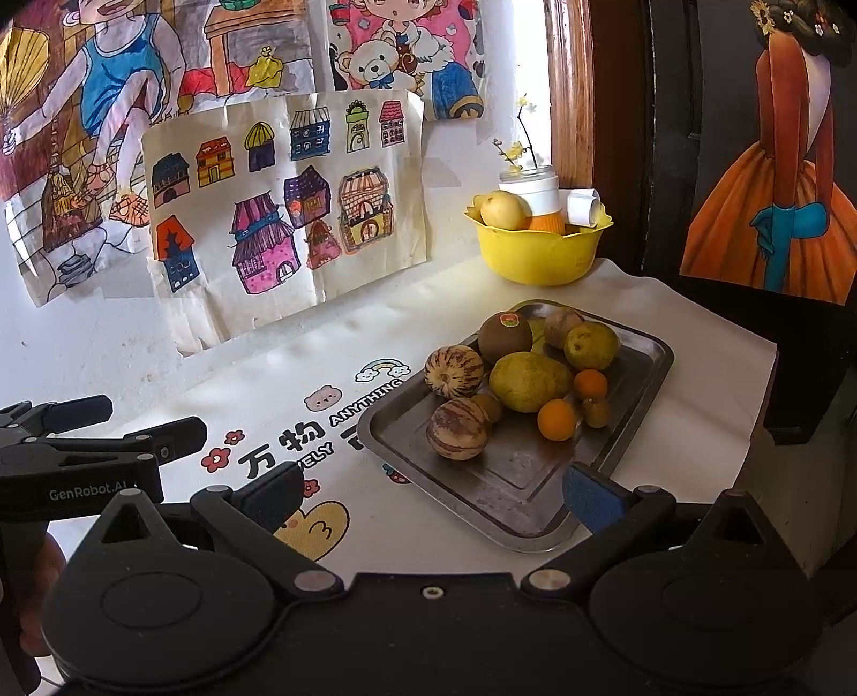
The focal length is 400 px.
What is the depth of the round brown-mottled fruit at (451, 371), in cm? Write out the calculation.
Real size: about 5.4 cm
Opposite edges: (425, 376), (483, 367)
Size in the image = sqrt((483 - 425)^2 + (376 - 367)^2) = 59 px
Distance from the camera = focal length * real size / size in the image = 400 * 5.4 / 59 = 36.6 cm
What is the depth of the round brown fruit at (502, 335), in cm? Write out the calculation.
Real size: about 5.6 cm
Opposite edges: (478, 344), (530, 326)
Size in the image = sqrt((530 - 478)^2 + (344 - 326)^2) = 55 px
Distance from the camera = focal length * real size / size in the image = 400 * 5.6 / 55 = 40.7 cm
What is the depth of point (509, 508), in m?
0.28
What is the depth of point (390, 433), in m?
0.35
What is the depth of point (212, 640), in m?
0.04
